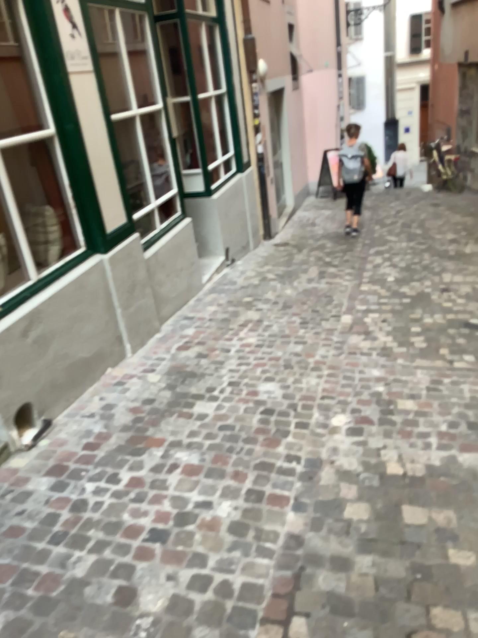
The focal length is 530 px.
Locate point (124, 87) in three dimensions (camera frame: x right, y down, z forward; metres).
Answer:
(-0.88, -1.74, 4.07)

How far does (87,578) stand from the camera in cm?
190

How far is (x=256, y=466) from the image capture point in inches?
97.3

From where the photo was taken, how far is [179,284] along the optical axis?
189 inches

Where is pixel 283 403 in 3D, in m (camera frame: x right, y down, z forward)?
(0.26, 0.53, 3.02)

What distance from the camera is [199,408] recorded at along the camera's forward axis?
3.02 metres

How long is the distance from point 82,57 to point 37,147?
2.49 feet

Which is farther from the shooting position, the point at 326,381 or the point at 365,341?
the point at 365,341

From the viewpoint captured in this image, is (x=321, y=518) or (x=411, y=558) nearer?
(x=411, y=558)

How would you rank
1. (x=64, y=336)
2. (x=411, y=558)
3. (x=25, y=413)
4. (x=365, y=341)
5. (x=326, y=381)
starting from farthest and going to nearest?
1. (x=365, y=341)
2. (x=326, y=381)
3. (x=64, y=336)
4. (x=25, y=413)
5. (x=411, y=558)

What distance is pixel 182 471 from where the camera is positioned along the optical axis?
246 centimetres

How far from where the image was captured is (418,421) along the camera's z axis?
8.93ft

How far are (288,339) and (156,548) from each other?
2150mm

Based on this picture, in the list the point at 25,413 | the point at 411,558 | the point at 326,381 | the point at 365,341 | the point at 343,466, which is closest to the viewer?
the point at 411,558

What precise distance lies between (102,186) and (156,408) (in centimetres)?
151

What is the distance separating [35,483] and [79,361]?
89cm

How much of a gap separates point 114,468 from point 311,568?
3.51 ft

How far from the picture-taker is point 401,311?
4.28 metres

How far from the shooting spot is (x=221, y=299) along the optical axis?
4.95 m

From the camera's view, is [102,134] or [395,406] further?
[102,134]

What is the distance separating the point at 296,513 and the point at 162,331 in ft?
7.73

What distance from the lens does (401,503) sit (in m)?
2.14

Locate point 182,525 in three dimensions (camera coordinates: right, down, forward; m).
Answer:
(-0.23, 0.86, 2.12)
